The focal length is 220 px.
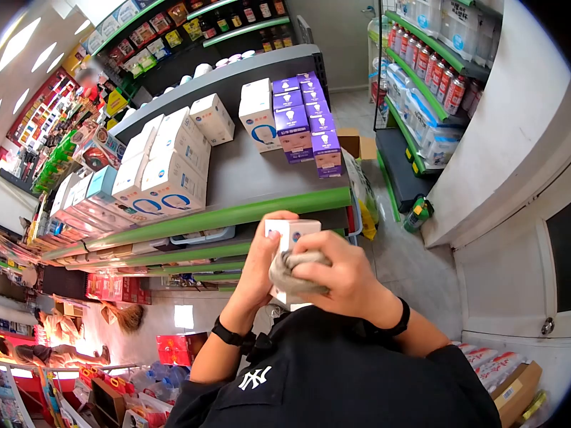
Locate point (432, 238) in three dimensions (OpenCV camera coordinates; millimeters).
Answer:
(1094, 161, 1356)

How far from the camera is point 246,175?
0.471m

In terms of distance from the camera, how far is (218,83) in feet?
1.518

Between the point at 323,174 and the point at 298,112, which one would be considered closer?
the point at 298,112

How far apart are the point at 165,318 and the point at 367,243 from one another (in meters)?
2.121

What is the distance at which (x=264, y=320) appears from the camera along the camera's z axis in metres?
1.598

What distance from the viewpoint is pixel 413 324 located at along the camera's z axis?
0.955ft

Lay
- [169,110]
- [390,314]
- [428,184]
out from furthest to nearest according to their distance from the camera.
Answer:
[428,184]
[169,110]
[390,314]

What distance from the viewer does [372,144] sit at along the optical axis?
1.647 meters

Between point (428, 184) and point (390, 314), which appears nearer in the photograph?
point (390, 314)

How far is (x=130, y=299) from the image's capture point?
171.0cm

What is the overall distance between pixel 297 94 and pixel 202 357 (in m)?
0.534

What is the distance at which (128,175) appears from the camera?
34.3cm

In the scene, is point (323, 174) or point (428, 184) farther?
point (428, 184)

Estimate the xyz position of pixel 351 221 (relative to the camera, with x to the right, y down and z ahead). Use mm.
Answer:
(257, 27, 832)

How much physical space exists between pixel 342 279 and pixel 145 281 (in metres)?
2.338

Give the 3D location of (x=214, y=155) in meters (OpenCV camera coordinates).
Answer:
(-0.177, -0.149, 0.522)

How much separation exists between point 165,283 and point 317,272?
1.863 metres

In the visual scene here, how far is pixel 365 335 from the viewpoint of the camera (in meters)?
0.308

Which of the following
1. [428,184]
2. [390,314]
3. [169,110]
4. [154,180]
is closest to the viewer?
[390,314]

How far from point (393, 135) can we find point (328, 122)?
1924 mm

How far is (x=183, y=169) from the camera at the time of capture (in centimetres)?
39.0

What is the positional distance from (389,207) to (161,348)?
2.349 m
